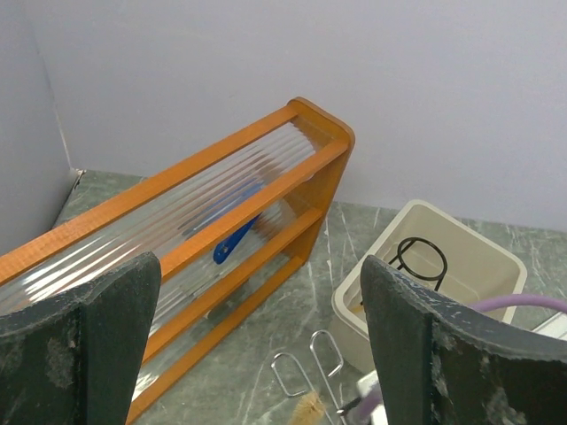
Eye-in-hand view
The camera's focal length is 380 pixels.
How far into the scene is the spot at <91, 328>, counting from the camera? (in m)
approximately 0.092 m
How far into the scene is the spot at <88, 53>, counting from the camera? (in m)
approximately 0.608 m
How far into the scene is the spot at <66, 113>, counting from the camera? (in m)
approximately 0.693 m
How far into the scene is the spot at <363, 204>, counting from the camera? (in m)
approximately 0.853 m
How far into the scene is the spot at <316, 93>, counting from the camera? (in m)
approximately 0.657 m
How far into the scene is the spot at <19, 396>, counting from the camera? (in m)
approximately 0.066 m
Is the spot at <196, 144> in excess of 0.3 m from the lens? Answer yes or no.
yes
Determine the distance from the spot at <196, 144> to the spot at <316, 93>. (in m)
approximately 0.252 m
